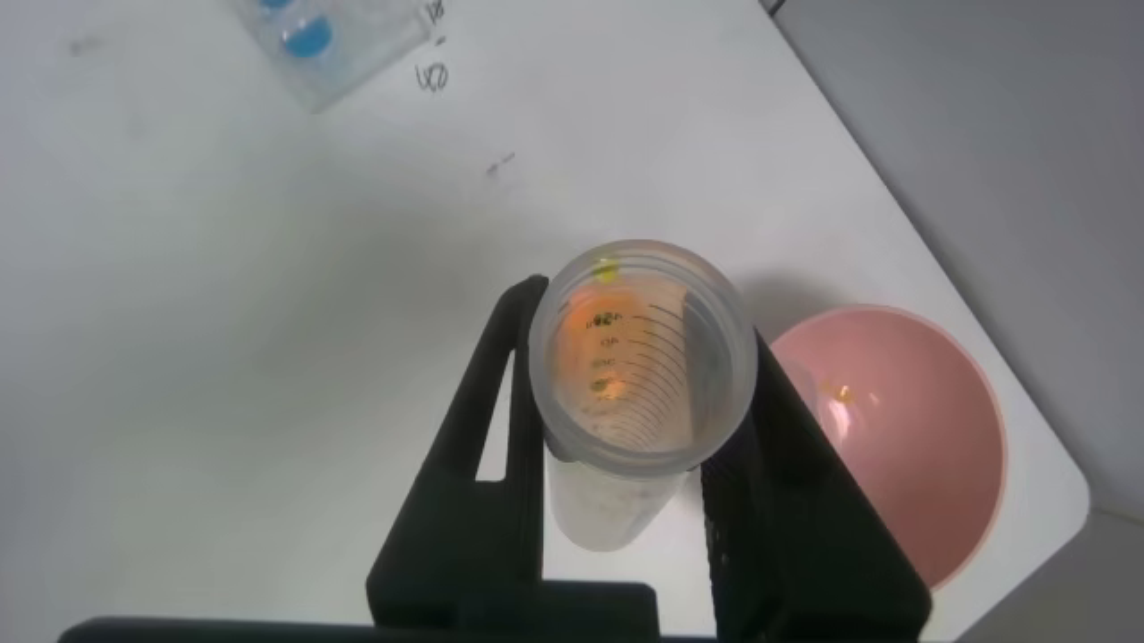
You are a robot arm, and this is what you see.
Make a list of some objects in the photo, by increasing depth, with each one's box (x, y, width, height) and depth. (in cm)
1. clear plastic container: [231, 0, 200, 113]; 29.6 cm
2. pink bowl: [772, 305, 234, 283]; 32.5 cm

